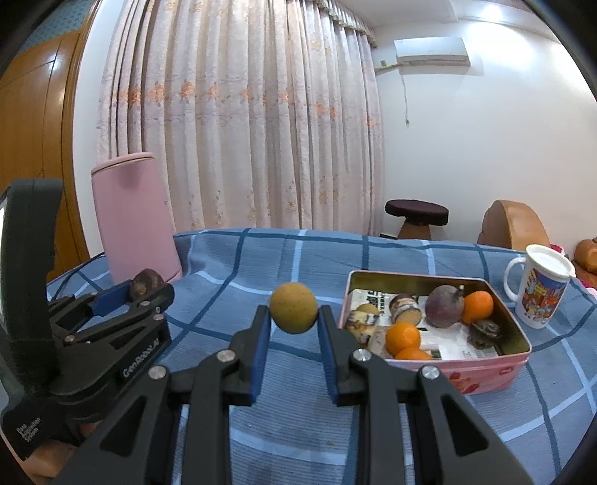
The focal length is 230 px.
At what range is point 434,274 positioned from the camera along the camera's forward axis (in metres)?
0.291

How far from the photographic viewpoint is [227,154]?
1.137m

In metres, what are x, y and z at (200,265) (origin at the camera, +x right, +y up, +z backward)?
(-0.159, -0.018, -0.379)

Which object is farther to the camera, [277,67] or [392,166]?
[392,166]

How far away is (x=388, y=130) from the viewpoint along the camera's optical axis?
211.3 cm

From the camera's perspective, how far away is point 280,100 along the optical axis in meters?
1.159

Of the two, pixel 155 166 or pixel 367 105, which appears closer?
pixel 155 166

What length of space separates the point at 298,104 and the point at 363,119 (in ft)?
3.013

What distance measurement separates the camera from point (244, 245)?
1.277 feet

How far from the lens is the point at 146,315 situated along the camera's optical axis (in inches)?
4.75

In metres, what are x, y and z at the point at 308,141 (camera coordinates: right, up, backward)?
(0.118, 0.784, -1.430)

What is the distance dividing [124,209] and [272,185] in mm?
1200

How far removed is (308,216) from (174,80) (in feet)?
4.036

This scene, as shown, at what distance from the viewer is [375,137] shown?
2.046 metres

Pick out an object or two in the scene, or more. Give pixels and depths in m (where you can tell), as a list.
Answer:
- purple fruit (444, 306): 0.209 m
- white printed mug (541, 285)
- yellow-brown round fruit (293, 312): 0.113 m
- pink tin box (481, 371)

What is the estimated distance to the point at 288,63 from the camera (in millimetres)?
1133

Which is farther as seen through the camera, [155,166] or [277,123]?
[277,123]

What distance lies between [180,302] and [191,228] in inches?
33.61
